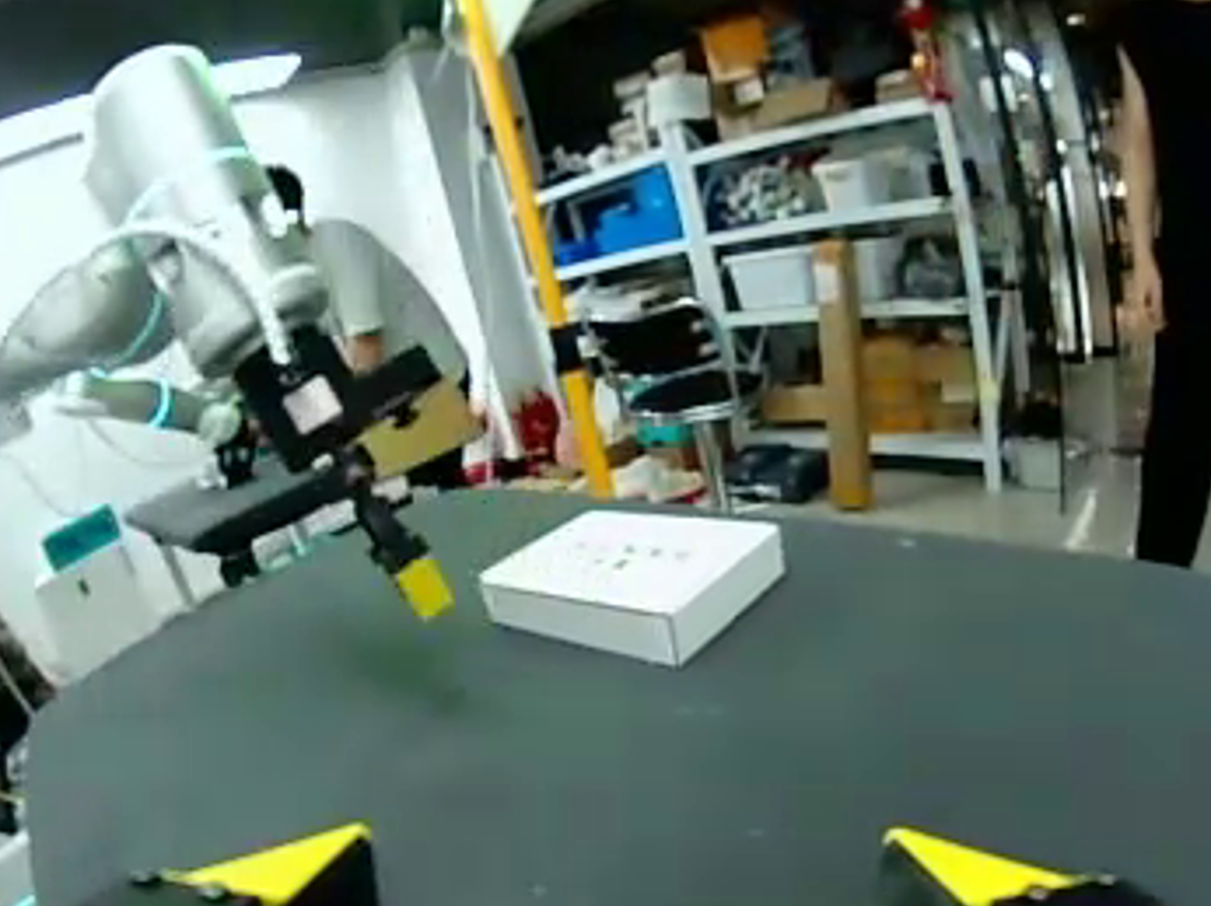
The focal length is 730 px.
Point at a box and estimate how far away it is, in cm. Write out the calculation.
Location: (635, 575)
Edge pixels: (481, 577), (760, 596)
Size in pixels = √((760 − 481)² + (596 − 577)²) = 280 px
Real size ≈ 22.3 cm
Depth = focal length × real size ÷ size in pixels = 730 × 22.3 ÷ 280 = 58.1 cm
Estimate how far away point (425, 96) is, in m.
3.253
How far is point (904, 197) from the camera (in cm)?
232.7
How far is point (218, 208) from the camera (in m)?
0.350
